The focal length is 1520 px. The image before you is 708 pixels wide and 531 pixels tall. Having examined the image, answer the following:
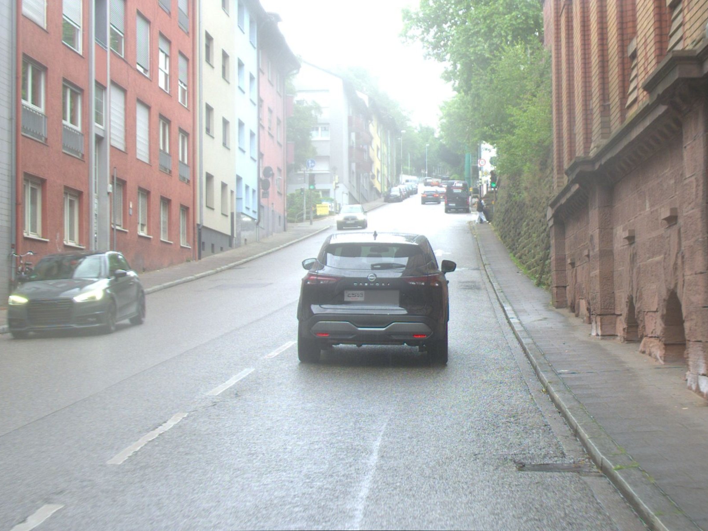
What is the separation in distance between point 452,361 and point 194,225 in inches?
1487

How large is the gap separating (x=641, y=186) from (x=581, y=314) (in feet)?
25.6

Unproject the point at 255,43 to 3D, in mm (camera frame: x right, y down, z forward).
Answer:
(-4478, -10035, 68926)

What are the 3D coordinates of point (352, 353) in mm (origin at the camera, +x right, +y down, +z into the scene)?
(-25, 1008, 17396)

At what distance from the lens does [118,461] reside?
10529mm

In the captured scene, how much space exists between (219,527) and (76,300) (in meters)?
17.3

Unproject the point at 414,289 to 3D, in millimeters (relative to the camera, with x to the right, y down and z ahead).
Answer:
(699, 274, 17390)

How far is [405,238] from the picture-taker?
58.6ft

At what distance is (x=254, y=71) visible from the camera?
6964 cm

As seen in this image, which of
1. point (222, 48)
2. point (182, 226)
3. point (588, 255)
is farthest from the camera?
point (222, 48)

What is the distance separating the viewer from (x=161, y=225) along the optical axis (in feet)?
161

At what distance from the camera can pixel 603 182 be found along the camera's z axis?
21145 mm

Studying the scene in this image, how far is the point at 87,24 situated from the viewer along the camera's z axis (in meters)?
40.0

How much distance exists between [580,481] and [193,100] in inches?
1790

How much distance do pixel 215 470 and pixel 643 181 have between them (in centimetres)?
1038

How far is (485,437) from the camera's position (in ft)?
39.7

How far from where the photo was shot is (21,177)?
33494mm

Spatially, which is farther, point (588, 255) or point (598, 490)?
point (588, 255)

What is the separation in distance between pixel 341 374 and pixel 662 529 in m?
9.40

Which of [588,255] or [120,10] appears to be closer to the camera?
[588,255]

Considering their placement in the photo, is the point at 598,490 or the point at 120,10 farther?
the point at 120,10

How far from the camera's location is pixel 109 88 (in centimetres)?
4128

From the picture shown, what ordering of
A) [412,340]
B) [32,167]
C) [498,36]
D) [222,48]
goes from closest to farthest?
[412,340] < [32,167] < [222,48] < [498,36]
